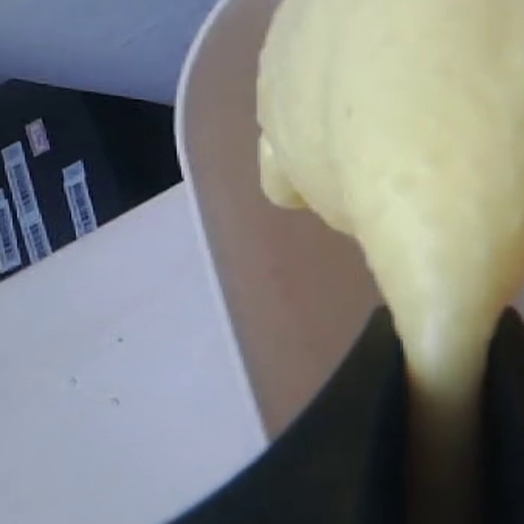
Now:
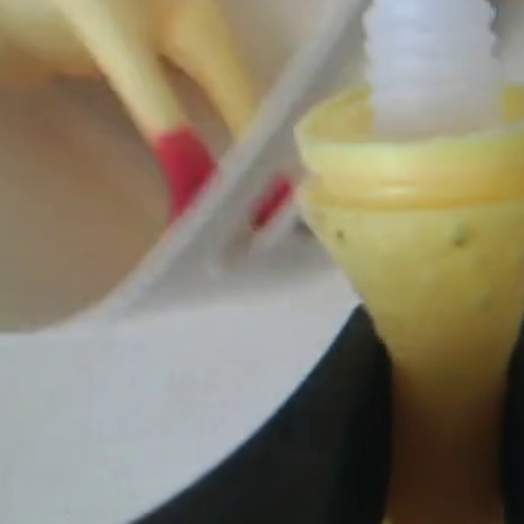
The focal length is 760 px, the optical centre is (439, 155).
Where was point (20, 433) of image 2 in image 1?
out of view
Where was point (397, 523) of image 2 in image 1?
moved
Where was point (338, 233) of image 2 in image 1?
moved
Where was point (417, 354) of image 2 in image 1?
moved
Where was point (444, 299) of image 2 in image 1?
out of view
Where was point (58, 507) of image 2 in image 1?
out of view
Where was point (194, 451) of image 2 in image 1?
out of view
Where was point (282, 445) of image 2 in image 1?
on the gripper
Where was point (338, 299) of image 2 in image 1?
out of view
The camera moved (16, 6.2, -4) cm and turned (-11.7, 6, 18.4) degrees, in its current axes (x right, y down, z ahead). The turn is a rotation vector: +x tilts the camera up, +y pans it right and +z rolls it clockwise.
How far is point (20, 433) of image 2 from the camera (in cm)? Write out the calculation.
In image 1: out of view, so can't triangulate
Estimated depth ≈ 32.6 cm
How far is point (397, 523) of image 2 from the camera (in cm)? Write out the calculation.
In image 1: it moved, so can't triangulate
Estimated depth ≈ 10.1 cm
